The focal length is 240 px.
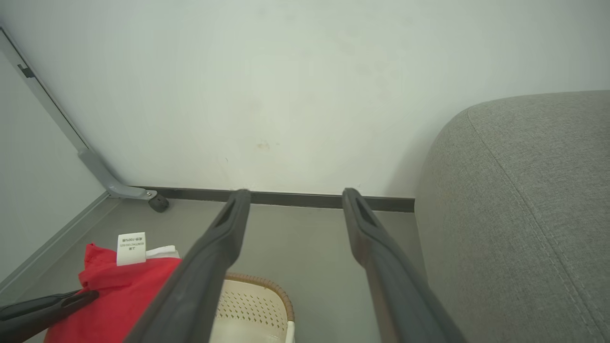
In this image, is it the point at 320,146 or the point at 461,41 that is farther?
the point at 320,146

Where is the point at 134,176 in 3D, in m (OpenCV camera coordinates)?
(-0.594, -0.039, 0.806)

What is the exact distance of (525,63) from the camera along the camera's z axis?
343 millimetres

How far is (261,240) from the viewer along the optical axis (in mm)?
628

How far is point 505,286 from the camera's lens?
0.596ft

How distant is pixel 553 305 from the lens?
0.475 ft

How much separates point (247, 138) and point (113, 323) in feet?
1.484

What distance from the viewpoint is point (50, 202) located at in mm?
660

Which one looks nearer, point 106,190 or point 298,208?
point 298,208

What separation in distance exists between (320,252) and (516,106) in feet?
1.478

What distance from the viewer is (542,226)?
0.176 meters

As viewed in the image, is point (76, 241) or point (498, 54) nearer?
point (498, 54)

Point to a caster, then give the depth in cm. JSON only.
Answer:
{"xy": [158, 204], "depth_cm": 76.6}

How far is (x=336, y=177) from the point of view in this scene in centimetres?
59.3

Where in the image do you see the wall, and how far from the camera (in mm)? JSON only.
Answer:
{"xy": [286, 95], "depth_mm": 486}

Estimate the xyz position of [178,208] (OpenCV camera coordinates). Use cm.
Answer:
(-42.8, 7.3, 78.7)

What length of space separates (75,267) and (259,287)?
670 millimetres

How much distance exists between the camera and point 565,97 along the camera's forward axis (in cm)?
28.4
